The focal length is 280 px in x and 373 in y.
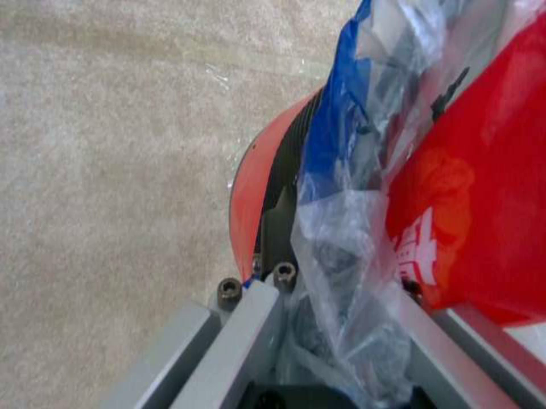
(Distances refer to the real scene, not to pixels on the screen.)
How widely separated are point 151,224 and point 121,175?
0.083 m

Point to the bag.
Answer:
(341, 256)

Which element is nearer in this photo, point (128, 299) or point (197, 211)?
point (128, 299)

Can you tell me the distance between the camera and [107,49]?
538mm

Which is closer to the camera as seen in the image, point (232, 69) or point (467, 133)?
point (467, 133)

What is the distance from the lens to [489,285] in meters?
0.079

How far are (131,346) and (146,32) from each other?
0.470 m

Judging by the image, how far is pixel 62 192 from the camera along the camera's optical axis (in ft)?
1.451

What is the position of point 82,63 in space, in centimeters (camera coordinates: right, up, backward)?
(-35.2, 19.5, -51.0)

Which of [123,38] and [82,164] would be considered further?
[123,38]

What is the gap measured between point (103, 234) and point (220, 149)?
0.249 m

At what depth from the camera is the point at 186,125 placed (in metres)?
0.569

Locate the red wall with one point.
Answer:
(245, 205)

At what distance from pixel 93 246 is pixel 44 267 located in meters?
0.064

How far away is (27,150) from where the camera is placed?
1.431ft

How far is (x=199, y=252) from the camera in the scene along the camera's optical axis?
1.680 ft

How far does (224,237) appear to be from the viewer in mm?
539

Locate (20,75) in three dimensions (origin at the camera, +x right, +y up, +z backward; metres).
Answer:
(-0.420, 0.161, -0.460)

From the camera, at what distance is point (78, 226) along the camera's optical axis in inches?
17.31
